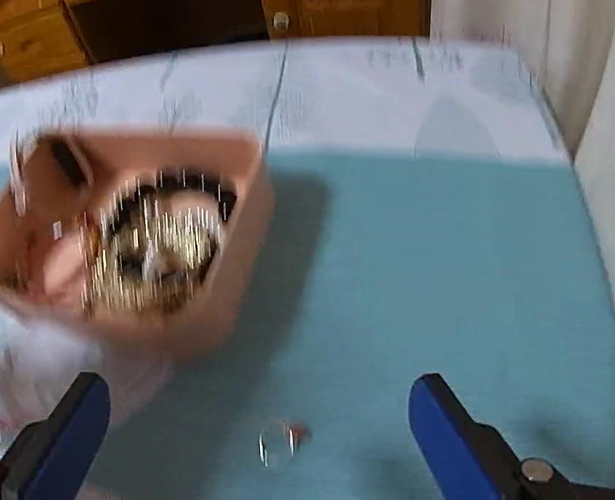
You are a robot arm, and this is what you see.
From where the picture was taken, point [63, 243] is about 10.7 inches away.
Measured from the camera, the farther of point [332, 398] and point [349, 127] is point [349, 127].
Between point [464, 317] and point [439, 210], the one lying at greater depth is point [439, 210].
